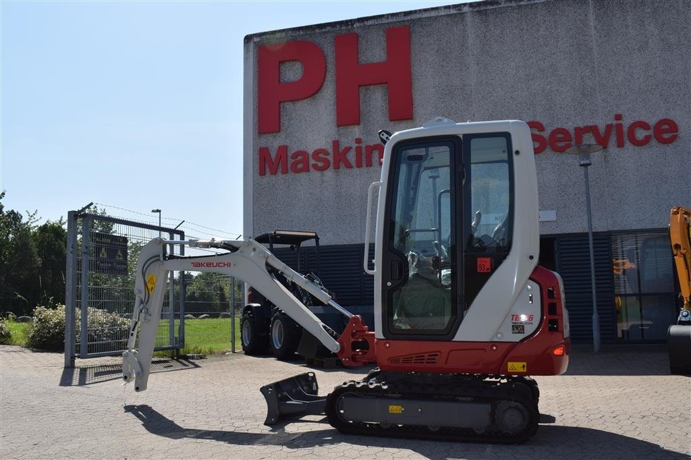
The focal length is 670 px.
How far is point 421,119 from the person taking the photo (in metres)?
16.9

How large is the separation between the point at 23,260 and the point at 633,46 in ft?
171

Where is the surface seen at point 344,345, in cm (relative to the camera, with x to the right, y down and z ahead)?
(-1, 123, 716)

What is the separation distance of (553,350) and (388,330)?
1508 millimetres

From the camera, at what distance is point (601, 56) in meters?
15.9

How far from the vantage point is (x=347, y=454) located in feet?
18.8

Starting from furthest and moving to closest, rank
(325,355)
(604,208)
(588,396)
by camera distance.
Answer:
(604,208) → (325,355) → (588,396)

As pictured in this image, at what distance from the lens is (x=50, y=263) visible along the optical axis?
60.8m

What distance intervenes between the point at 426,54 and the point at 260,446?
1286 cm

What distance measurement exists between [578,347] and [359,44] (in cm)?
921

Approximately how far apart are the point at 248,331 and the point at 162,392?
18.2 ft

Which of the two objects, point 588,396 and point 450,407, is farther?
point 588,396

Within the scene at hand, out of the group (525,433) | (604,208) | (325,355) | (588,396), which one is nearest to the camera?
(525,433)

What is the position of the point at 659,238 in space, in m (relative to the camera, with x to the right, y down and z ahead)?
(7.11, 0.19, 15.27)

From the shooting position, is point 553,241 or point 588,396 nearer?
point 588,396

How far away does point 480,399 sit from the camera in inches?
239

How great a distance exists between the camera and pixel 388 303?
21.1 feet

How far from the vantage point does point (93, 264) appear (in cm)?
1190

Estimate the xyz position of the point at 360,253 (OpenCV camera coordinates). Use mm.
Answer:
(361, 580, 16797)

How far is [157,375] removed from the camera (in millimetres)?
11250

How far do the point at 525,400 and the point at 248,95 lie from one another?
45.7 feet

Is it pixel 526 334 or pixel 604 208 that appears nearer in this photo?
pixel 526 334

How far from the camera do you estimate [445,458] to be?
219 inches
